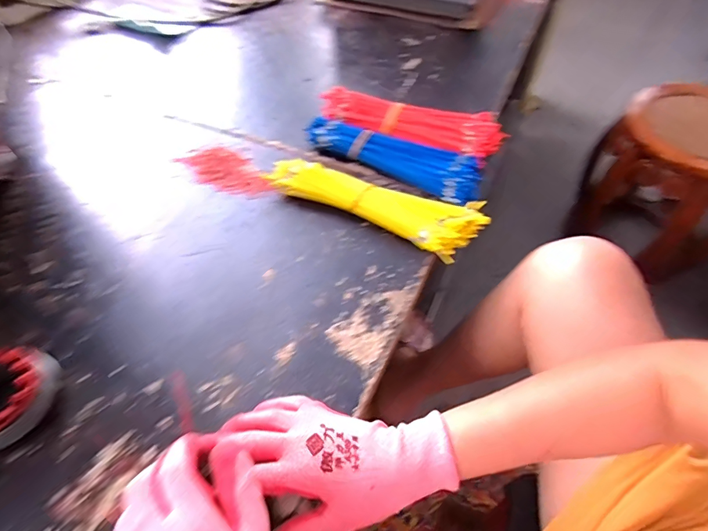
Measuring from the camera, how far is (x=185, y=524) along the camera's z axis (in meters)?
0.240

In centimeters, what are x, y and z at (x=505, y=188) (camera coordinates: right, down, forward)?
(46.7, -23.7, 128.8)

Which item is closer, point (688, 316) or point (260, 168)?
point (260, 168)

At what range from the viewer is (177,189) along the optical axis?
57.7cm

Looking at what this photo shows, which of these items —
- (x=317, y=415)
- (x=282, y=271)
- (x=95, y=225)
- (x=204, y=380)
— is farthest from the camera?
(x=95, y=225)

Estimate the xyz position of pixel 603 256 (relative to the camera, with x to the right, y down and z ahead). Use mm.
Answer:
(261, -9, 436)

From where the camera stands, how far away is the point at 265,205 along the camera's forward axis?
1.806 ft

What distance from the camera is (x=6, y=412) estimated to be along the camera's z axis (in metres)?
0.375

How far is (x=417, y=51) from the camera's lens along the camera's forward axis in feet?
2.519

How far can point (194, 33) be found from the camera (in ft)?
2.696

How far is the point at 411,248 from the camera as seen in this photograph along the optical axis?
1.624 ft

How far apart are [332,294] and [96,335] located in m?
0.253

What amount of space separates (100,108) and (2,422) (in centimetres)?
54.1

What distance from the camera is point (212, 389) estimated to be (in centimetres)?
40.9

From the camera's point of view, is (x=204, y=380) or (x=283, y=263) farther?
(x=283, y=263)

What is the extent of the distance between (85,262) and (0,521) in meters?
0.272

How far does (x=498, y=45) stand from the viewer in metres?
0.760

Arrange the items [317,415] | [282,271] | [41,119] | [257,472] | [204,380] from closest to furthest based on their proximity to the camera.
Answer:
[257,472]
[317,415]
[204,380]
[282,271]
[41,119]

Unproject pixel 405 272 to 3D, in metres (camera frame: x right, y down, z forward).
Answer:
(0.059, 0.008, 0.479)

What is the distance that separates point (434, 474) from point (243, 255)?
32.8cm

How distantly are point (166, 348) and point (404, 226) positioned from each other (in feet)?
0.953

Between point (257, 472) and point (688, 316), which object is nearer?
point (257, 472)

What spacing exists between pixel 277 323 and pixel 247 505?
207 mm
